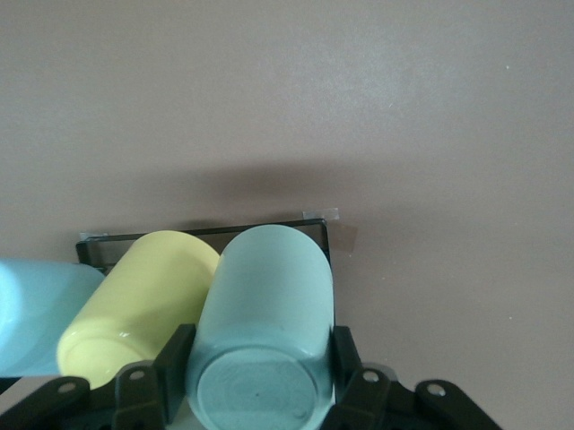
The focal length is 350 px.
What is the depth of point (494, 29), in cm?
25.7
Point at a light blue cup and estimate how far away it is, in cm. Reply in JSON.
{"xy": [260, 372], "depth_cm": 12.7}
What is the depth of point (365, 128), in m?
0.281
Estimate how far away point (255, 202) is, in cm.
30.3
